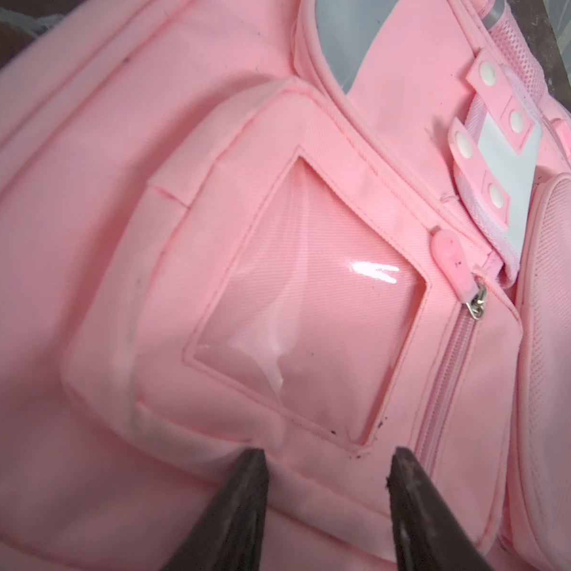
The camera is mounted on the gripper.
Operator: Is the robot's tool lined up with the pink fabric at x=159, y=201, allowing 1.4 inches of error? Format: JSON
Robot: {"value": false}
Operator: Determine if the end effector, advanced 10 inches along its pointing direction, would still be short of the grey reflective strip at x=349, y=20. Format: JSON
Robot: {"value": false}
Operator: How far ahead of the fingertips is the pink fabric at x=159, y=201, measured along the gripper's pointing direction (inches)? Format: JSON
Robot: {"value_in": 0.8}
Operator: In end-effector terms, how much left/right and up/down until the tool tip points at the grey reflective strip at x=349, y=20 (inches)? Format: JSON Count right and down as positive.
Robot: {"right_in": 0.4, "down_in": -4.7}
